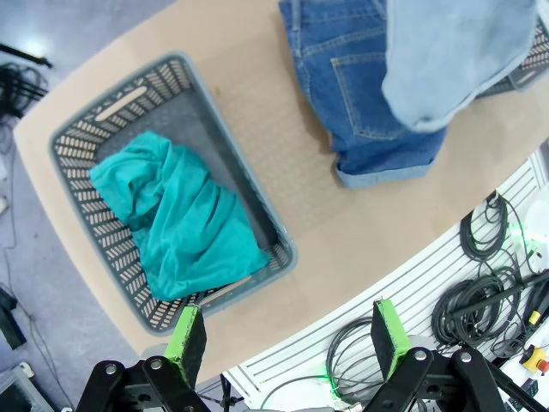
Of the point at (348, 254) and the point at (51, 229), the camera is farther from the point at (51, 229).
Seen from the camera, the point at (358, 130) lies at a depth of 40.3 centimeters.
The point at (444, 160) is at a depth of 50.0 centimeters.
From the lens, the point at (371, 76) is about 39.4 centimeters away.
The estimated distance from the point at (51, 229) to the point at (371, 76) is 150.6 centimeters.
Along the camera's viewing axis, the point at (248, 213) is 48.0 centimeters out.
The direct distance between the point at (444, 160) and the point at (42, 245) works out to 165.4 centimeters.
